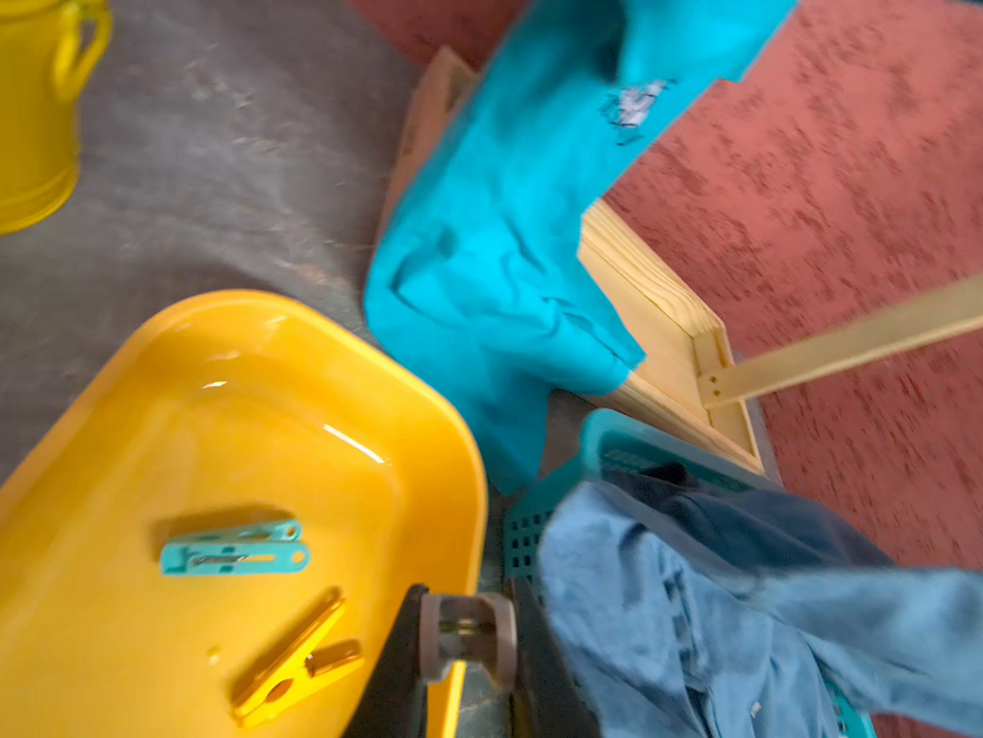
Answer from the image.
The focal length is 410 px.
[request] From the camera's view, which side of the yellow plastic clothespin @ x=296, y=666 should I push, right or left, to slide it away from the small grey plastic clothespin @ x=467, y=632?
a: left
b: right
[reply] b
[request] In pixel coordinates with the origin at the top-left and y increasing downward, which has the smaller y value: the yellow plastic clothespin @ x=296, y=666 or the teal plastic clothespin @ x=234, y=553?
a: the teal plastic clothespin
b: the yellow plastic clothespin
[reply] a
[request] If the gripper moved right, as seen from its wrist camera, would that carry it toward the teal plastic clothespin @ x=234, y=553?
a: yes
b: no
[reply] b
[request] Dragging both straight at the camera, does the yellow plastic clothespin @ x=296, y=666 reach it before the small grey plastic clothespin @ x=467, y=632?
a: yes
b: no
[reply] b
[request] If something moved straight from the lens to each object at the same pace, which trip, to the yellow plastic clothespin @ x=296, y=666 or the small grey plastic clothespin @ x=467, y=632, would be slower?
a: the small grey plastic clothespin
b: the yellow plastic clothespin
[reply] b
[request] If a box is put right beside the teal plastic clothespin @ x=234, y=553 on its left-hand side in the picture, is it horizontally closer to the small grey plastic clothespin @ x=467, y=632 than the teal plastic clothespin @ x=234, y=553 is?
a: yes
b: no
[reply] b
